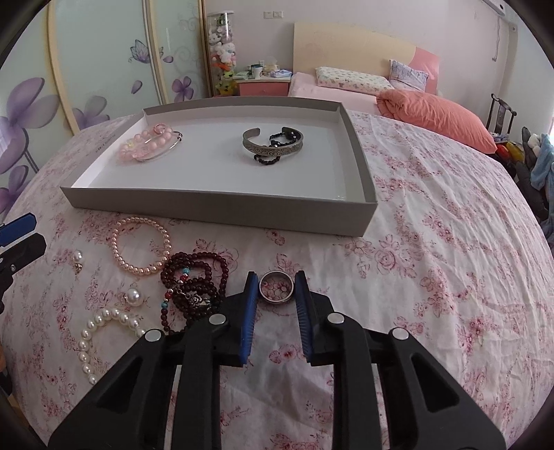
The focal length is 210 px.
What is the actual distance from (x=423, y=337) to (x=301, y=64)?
217.0 cm

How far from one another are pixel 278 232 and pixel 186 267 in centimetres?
7.0

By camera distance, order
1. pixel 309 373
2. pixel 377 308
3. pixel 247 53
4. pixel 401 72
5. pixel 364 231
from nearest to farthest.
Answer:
pixel 309 373
pixel 377 308
pixel 364 231
pixel 401 72
pixel 247 53

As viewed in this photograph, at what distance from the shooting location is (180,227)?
6.21 inches

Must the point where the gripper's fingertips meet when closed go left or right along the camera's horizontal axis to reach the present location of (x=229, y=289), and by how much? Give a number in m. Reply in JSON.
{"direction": "left", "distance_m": 0.030}

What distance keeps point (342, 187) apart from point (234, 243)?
106 millimetres

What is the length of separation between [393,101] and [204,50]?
72.25 inches

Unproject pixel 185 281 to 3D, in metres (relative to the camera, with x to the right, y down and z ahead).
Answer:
(-0.057, 0.035, 0.122)

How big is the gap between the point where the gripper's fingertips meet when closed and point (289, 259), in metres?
0.019

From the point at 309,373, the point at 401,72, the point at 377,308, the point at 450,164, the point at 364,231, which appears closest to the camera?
the point at 309,373

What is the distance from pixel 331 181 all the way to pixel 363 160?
0.124 feet

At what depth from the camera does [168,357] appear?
0.060 metres

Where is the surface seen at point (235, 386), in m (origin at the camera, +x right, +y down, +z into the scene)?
(-0.022, 0.087, 0.089)

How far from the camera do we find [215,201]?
0.136 m

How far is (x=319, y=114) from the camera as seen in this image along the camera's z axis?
0.266 meters

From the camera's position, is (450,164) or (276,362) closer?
(276,362)

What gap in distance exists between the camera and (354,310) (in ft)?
0.384

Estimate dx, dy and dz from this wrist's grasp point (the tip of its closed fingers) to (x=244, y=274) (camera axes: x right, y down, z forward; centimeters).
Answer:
(-2.2, -0.5, 0.5)

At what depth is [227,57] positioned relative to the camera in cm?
150.2

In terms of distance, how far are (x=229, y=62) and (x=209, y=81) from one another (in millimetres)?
378

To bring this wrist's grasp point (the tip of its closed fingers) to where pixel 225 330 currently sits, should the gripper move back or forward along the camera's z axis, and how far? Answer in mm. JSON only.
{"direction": "back", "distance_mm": 56}

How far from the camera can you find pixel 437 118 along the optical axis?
741 mm

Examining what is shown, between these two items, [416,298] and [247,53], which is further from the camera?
[247,53]

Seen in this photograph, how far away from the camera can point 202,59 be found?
157.2cm

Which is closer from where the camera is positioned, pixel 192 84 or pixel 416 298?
pixel 416 298

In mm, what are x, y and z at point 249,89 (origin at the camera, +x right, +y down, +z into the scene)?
(-241, -1205, 1616)

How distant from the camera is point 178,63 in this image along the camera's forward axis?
1.249m
